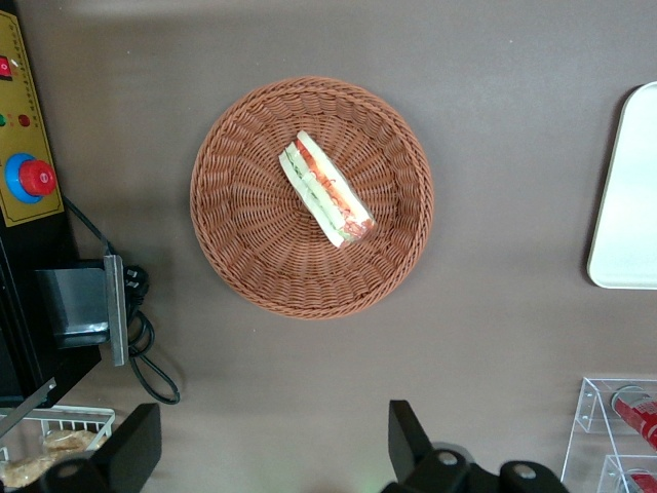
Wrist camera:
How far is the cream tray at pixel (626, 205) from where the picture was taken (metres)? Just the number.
0.522
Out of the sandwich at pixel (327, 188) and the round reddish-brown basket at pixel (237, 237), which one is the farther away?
round reddish-brown basket
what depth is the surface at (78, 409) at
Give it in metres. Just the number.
0.635
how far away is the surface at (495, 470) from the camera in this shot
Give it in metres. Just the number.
0.657
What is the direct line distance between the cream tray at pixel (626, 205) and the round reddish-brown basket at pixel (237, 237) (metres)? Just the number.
0.516
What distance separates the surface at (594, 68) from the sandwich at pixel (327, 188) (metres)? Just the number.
0.358
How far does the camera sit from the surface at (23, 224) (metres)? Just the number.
0.458
